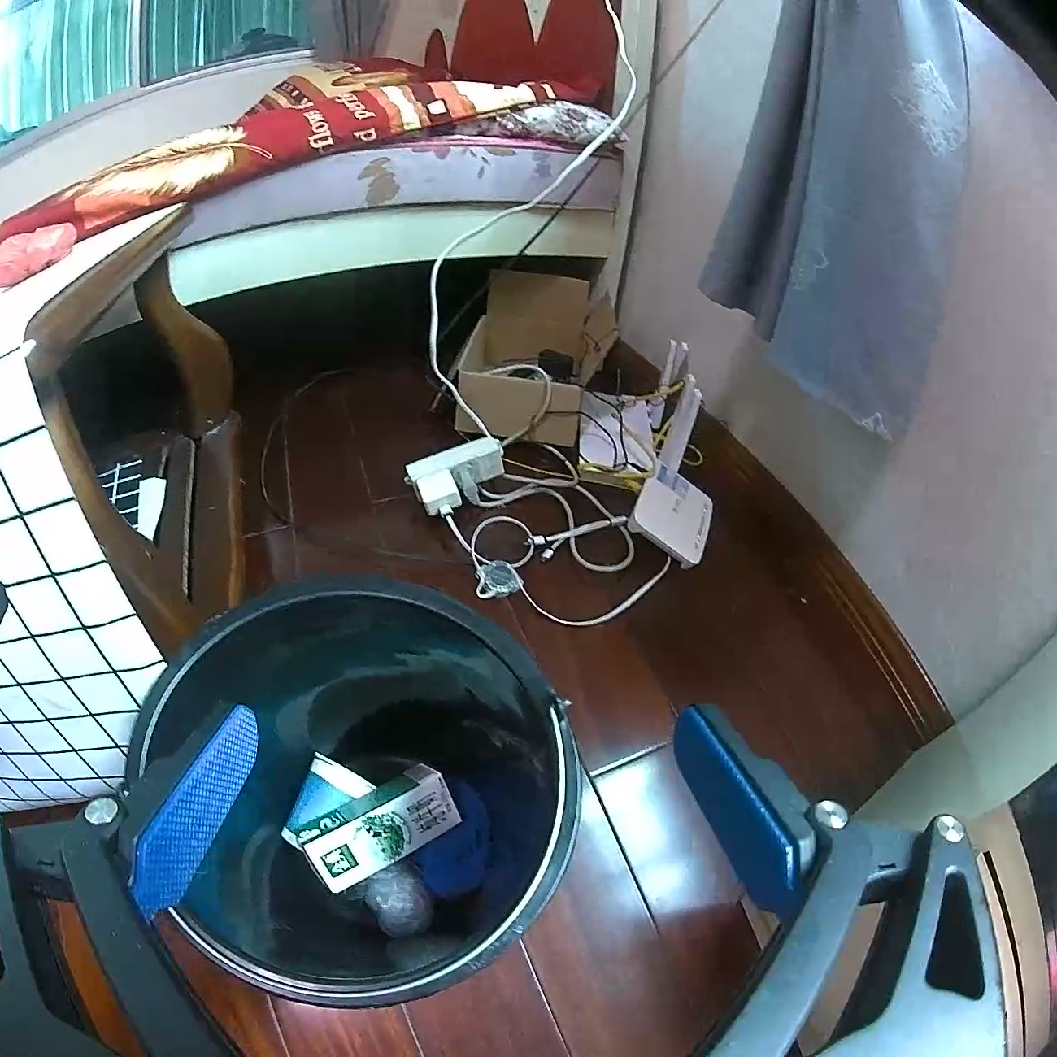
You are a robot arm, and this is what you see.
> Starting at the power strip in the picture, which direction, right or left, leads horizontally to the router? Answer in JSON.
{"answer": "right"}
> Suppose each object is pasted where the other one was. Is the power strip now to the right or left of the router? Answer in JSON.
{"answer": "right"}
